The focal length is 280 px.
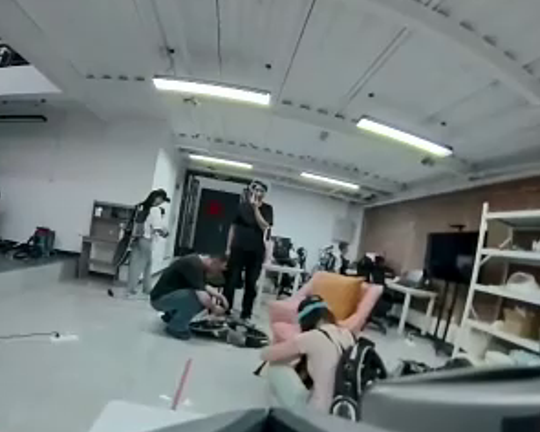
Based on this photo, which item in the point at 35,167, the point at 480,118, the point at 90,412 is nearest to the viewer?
the point at 90,412

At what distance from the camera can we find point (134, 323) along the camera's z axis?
2410 millimetres

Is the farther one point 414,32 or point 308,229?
point 308,229

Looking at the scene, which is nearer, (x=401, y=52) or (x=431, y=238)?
(x=401, y=52)

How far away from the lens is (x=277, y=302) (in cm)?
194.8

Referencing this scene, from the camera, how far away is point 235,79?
122.43 inches

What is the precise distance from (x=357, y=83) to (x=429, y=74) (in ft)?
2.364

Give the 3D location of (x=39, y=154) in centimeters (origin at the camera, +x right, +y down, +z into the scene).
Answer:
(-387.0, -121.2, 391.7)

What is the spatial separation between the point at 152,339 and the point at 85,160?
3512 millimetres

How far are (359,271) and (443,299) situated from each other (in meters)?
1.318

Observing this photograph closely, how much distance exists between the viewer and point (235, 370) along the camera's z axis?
1.858 m

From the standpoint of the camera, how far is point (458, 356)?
2.584 m

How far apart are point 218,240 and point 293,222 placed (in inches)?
68.78

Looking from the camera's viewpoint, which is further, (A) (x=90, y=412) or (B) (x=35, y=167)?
(B) (x=35, y=167)

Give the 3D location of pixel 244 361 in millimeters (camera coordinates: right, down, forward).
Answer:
(-211, 1198, 2058)

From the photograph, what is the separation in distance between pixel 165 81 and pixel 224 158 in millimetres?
2622

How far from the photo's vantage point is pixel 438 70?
2.252 m

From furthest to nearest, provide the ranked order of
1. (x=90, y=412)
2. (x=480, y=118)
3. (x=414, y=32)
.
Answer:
(x=480, y=118) → (x=414, y=32) → (x=90, y=412)

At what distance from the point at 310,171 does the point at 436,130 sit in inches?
99.63

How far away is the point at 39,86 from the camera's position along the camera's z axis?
3.033m

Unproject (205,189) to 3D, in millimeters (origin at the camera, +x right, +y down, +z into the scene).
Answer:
(-1439, -623, 6213)

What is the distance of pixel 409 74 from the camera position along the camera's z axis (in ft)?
7.982

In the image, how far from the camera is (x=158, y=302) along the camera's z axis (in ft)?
7.621
